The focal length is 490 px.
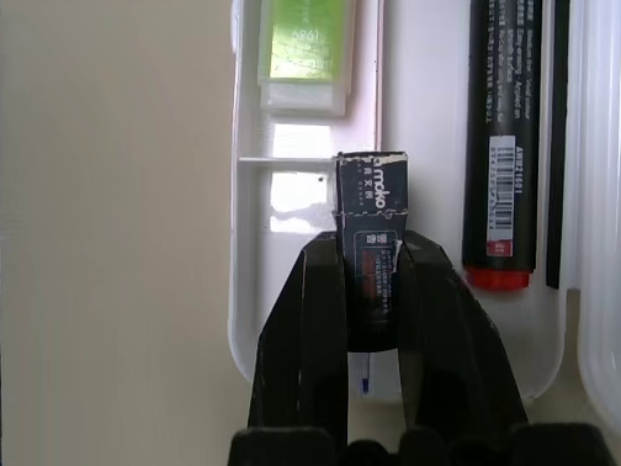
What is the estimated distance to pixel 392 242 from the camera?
10.5 cm

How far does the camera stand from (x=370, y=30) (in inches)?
5.23

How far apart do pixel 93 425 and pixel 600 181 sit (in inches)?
6.18

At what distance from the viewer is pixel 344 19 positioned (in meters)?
0.13

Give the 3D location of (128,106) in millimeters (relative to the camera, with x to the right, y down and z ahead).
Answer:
(-52, -36, 140)

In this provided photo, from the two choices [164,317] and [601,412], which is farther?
[164,317]

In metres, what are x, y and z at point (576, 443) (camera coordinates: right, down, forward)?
(0.033, 0.026, 0.060)

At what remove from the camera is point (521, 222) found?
0.395 ft

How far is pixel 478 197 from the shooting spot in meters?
0.12

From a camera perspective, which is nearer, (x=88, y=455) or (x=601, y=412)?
(x=601, y=412)

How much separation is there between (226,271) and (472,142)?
0.252ft

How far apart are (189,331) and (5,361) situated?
5.5 cm

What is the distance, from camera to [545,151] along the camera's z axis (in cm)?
12.4

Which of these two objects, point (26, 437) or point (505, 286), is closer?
point (505, 286)

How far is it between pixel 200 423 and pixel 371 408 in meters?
0.05

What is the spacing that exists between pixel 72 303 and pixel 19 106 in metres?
0.06

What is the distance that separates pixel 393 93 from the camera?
0.437 feet

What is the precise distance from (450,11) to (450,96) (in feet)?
0.08

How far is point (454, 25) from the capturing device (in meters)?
0.13

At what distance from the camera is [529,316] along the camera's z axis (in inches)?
5.18

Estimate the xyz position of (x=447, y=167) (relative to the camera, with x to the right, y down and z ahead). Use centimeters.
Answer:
(3.8, -1.8, 13.3)
